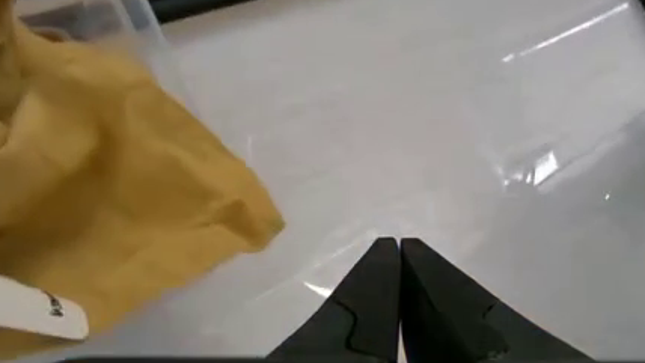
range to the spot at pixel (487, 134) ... 45.0cm
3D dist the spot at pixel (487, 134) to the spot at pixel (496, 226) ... 8.8cm
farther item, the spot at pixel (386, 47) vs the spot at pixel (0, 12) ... The spot at pixel (386, 47)
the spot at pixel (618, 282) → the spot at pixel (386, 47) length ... 32.0cm
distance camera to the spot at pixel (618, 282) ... 45.5cm
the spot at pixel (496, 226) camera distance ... 42.4cm
